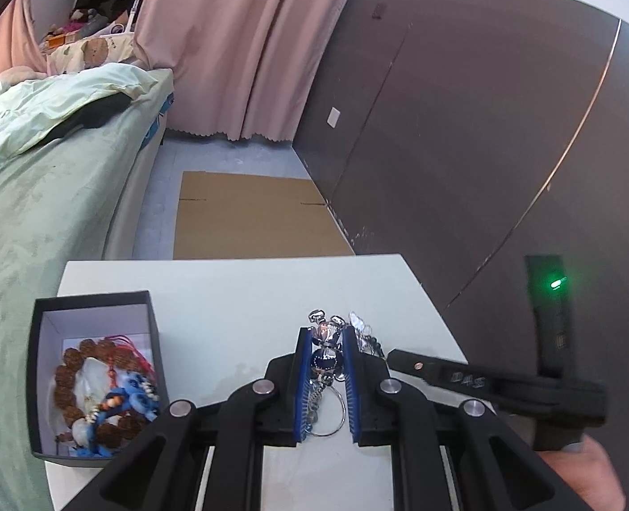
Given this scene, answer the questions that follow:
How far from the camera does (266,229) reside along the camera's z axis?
1053 millimetres

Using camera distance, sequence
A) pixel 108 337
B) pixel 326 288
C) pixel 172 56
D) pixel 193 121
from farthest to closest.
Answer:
pixel 193 121 > pixel 172 56 > pixel 326 288 > pixel 108 337

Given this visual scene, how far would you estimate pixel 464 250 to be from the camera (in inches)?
25.59

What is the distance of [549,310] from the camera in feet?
0.378

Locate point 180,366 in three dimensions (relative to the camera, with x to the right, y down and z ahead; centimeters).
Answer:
(-11.2, 9.0, 19.4)

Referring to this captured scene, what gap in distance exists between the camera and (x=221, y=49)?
41.18 inches

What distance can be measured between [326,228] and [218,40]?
3.698 ft

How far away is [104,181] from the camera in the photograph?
14.41 inches

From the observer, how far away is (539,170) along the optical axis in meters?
0.438

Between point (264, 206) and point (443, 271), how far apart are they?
2.544 ft

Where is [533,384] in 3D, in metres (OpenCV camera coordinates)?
(0.114, 0.067, 0.097)

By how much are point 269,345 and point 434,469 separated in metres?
0.210

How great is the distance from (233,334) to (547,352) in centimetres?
24.2

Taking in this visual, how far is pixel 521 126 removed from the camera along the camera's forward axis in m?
0.460

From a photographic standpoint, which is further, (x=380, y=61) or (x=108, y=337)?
(x=380, y=61)

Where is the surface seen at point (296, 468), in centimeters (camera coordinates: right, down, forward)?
(-1.6, 16.1, 16.2)

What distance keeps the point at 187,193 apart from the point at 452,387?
1178 mm

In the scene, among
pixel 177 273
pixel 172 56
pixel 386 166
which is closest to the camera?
pixel 177 273

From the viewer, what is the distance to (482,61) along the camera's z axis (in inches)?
20.16

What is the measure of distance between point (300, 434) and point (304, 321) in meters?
0.205

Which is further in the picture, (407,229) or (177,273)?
(407,229)

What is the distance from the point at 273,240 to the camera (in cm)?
102.3
